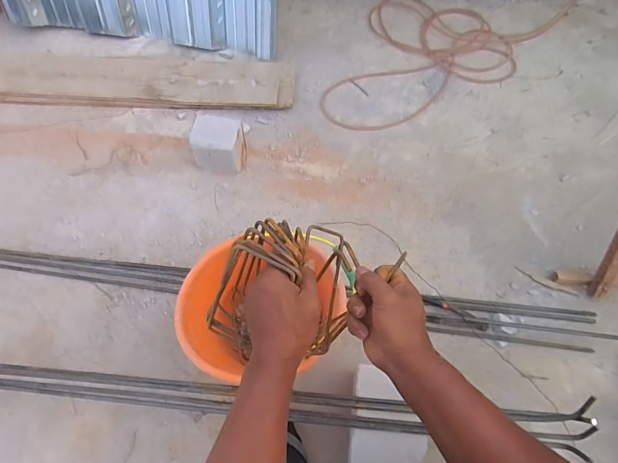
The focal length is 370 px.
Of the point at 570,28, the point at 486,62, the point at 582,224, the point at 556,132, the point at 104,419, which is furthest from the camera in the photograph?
the point at 570,28

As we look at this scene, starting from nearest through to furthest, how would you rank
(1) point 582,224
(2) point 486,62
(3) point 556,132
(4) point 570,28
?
(1) point 582,224, (3) point 556,132, (2) point 486,62, (4) point 570,28

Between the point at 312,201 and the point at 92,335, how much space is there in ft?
2.210

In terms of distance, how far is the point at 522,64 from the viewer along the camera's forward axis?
4.870 feet

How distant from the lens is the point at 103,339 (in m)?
0.922

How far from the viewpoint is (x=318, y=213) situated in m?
1.101

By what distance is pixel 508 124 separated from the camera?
51.65 inches

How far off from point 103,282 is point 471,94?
136.8 centimetres

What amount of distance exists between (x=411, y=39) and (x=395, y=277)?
4.712ft

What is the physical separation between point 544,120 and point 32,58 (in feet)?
6.264

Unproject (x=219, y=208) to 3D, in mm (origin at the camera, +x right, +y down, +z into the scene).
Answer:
(-264, -65, 1136)

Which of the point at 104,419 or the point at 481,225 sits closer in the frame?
the point at 104,419

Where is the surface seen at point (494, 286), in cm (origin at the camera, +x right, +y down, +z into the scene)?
(49.1, 14.7, 96.6)

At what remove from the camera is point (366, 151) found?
1249 millimetres

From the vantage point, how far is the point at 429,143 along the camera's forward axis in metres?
1.263

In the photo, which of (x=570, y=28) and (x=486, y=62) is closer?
(x=486, y=62)

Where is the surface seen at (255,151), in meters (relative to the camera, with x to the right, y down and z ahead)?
(-0.172, -0.260, 1.258)

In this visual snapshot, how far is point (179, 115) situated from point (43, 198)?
499mm

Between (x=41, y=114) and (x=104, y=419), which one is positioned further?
(x=41, y=114)

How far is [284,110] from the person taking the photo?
1.355 m

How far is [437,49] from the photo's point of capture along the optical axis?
1.541 metres

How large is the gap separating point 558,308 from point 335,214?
2.087 feet

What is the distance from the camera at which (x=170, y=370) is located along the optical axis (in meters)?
0.872
